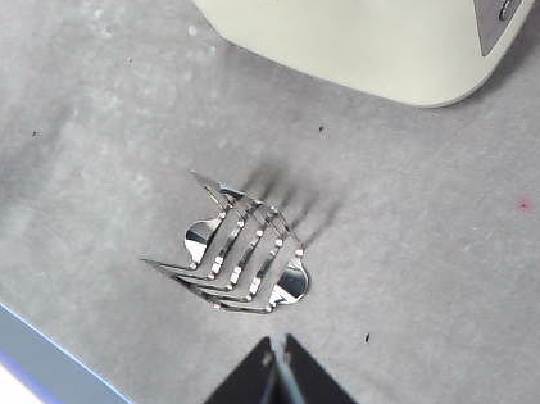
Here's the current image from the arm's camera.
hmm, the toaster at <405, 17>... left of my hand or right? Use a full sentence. Aligning the TCP with the toaster at <405, 17> requires a shift to the right.
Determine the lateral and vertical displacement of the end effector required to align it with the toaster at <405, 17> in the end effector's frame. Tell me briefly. You'd move 66 mm to the right and 71 mm up.
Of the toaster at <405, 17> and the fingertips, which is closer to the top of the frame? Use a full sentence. The toaster at <405, 17> is closer to the top edge than the fingertips.
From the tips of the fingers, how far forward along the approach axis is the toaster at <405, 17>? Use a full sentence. The toaster at <405, 17> lies ahead of the gripper tips, along the gripper axis, by 222 mm.
